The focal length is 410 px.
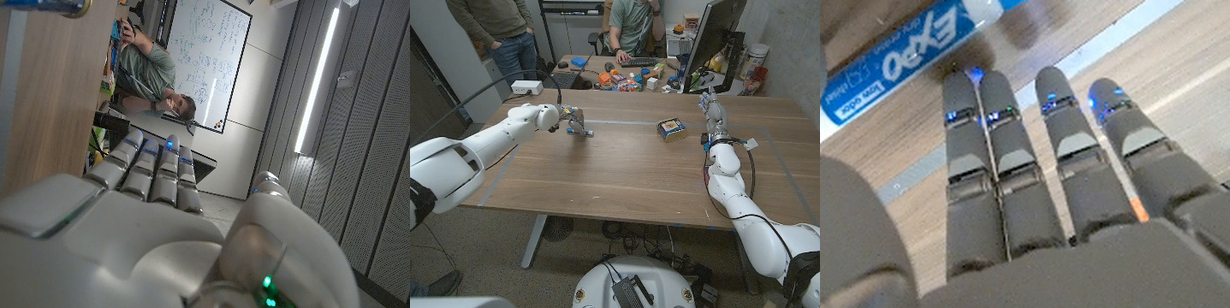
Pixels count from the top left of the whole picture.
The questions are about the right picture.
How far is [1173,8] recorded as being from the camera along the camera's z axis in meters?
0.200

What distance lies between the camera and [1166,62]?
0.777 feet

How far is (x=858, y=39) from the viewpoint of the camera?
13.7 centimetres

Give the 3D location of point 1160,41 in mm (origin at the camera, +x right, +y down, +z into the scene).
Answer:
(62, -50, 218)

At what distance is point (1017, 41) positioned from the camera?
17.4cm

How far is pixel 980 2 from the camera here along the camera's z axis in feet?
0.432

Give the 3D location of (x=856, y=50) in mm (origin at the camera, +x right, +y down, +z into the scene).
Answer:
(-62, -35, 140)

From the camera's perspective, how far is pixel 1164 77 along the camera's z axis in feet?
0.818

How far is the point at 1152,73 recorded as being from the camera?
0.241 meters

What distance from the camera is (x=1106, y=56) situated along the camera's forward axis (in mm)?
209

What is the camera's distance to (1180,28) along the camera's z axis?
0.215 m

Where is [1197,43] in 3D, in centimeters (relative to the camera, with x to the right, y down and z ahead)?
(8.3, -5.2, 23.3)
